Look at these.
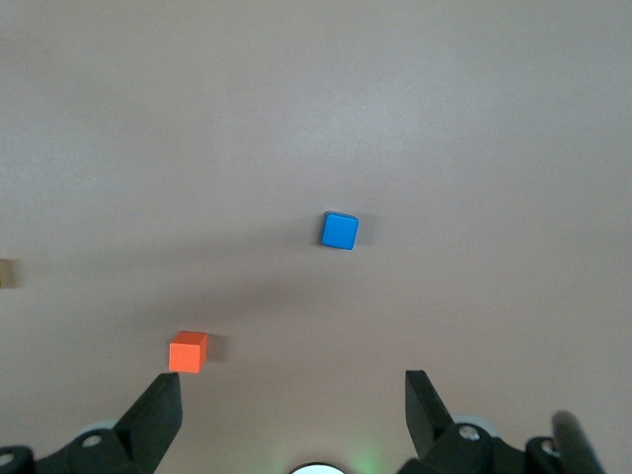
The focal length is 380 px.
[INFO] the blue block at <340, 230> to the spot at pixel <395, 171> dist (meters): 0.138
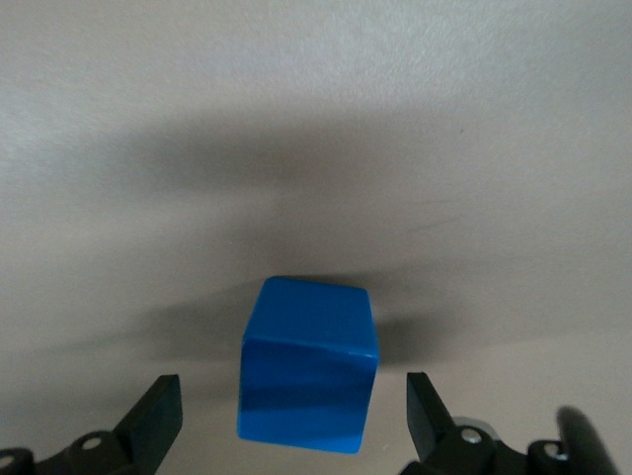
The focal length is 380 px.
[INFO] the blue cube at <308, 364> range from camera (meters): 0.141
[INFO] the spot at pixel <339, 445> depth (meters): 0.151
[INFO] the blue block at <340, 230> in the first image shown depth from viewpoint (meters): 0.596
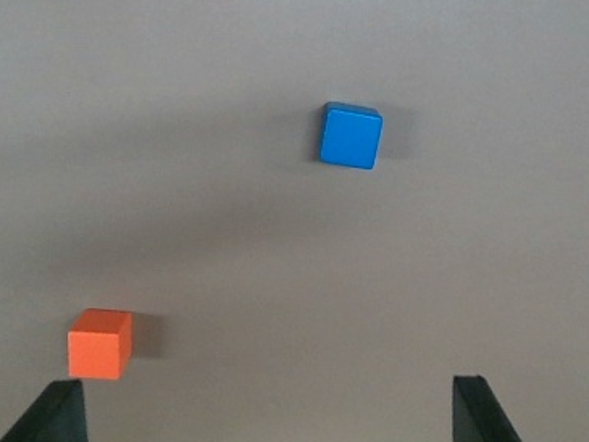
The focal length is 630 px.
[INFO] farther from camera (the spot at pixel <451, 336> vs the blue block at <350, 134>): spot at pixel <451, 336>
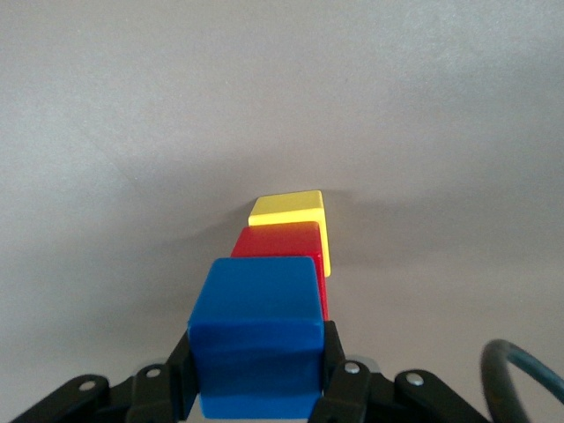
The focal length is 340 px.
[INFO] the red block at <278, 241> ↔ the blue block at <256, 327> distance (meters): 0.073
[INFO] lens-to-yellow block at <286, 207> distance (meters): 0.229
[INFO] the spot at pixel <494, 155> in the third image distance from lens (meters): 0.605
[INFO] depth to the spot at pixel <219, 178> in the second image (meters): 0.168
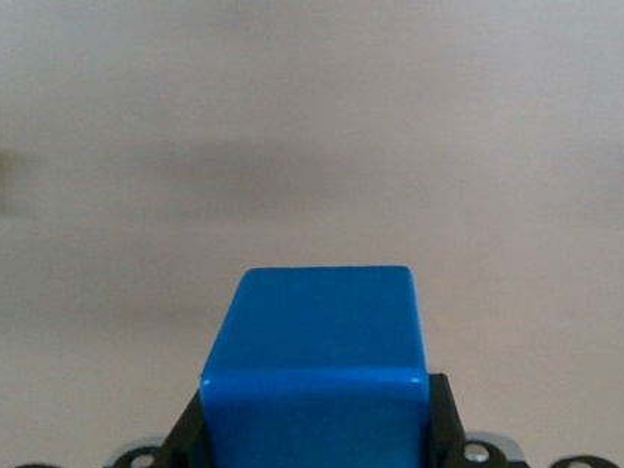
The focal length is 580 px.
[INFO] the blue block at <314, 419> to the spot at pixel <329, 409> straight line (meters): 0.004
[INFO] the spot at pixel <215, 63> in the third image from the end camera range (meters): 0.584
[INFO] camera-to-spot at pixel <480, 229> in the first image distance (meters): 0.648
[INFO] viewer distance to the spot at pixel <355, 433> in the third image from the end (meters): 0.710
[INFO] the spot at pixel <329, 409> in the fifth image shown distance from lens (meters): 0.129
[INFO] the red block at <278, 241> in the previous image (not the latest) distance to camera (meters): 0.193
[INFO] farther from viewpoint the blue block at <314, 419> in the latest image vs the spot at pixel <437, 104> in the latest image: spot at pixel <437, 104> in the latest image
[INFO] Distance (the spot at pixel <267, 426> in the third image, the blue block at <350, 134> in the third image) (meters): 0.349
